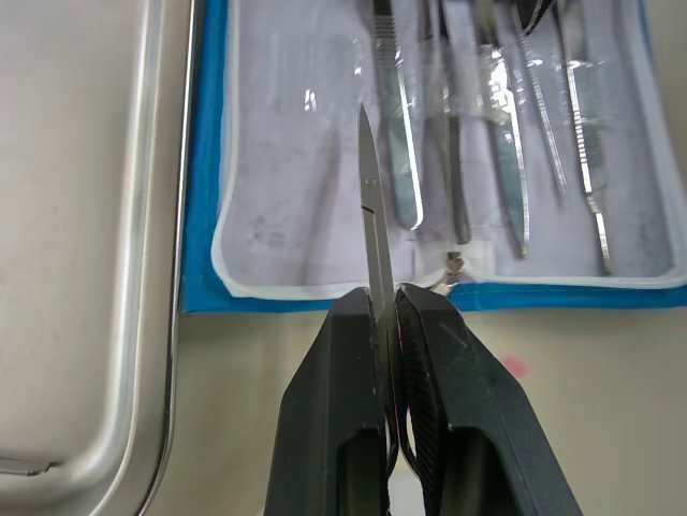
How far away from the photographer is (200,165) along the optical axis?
138 mm

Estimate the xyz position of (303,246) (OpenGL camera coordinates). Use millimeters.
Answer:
(-14, 3, -143)

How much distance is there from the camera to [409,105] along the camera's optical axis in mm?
156

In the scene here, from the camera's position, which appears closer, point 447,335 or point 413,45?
point 447,335

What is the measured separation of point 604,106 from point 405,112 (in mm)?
88

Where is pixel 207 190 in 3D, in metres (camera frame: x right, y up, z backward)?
(-0.044, 0.021, -0.136)

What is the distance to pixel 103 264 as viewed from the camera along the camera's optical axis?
145mm

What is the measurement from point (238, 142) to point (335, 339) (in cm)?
9.6

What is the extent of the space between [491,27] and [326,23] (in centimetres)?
6.7

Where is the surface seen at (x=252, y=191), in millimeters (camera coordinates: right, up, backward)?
(-31, 22, -143)

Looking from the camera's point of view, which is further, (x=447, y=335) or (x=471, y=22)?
(x=471, y=22)

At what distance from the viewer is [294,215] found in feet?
0.472

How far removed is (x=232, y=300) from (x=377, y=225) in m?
0.048

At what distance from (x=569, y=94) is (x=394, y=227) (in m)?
0.098

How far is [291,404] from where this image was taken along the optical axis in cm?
6.5

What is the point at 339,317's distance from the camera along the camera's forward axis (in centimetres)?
7.9

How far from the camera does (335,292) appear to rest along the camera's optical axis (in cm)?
13.4

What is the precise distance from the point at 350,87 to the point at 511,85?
6.6 cm

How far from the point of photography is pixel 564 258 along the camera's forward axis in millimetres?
160

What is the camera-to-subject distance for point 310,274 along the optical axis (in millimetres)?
140

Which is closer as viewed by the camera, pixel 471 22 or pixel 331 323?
pixel 331 323
